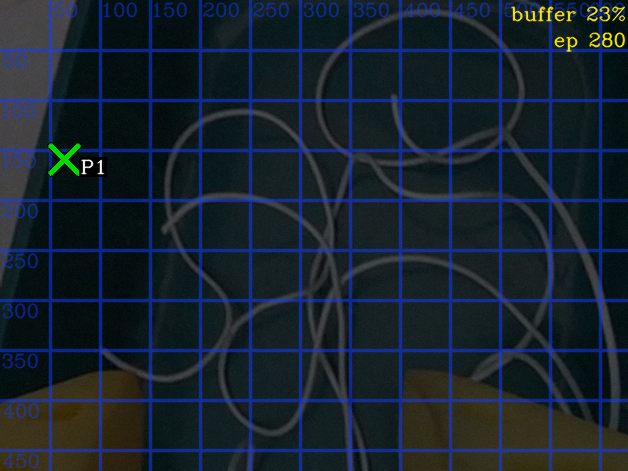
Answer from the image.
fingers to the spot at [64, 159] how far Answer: 137 mm
